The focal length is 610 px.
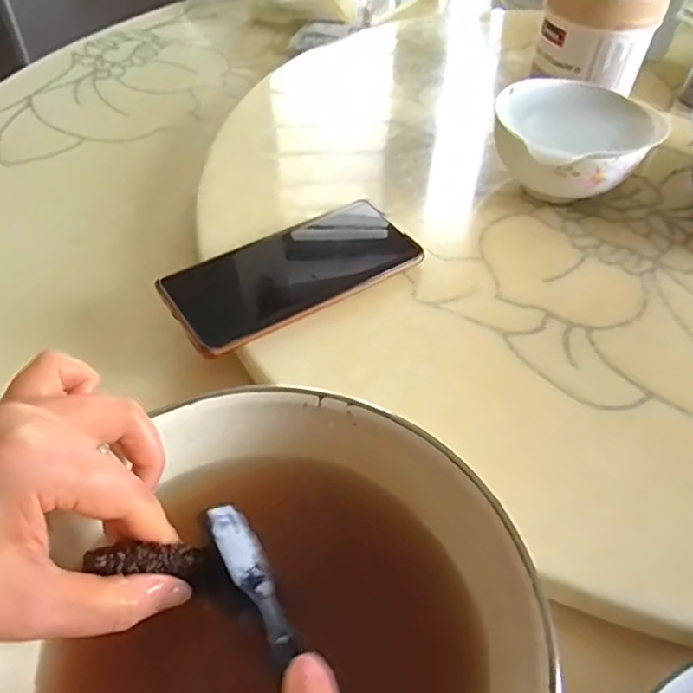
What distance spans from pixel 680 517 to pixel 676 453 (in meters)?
0.036

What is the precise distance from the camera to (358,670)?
0.869ft

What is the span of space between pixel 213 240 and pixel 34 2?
3.238ft

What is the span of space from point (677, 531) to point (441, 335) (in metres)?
0.157

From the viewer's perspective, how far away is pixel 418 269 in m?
0.401

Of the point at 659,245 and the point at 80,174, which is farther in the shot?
the point at 80,174

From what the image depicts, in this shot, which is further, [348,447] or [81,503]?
[348,447]

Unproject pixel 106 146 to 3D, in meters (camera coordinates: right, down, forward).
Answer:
(-0.217, -0.181, 0.557)

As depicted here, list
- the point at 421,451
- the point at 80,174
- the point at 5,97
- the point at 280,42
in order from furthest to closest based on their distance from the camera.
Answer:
the point at 280,42 > the point at 5,97 > the point at 80,174 > the point at 421,451

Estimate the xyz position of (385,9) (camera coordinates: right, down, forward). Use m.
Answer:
(0.047, -0.403, 0.733)

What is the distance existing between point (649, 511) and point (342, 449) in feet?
0.505

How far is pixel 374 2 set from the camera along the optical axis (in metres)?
0.708

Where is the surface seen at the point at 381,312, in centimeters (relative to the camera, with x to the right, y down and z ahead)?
(2.2, -2.1, 37.7)

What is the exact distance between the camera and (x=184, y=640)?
0.266 m

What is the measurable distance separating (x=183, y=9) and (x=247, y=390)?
66.8 cm

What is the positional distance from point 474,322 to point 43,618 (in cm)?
26.9

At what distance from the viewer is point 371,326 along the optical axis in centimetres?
37.0

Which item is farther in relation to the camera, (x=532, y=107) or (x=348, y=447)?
(x=532, y=107)

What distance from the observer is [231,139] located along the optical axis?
19.45 inches

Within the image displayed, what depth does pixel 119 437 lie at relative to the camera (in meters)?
0.250

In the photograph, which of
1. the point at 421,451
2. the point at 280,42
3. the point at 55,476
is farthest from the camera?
the point at 280,42

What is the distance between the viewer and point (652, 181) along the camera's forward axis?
1.571 feet

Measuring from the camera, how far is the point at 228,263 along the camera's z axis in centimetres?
39.7
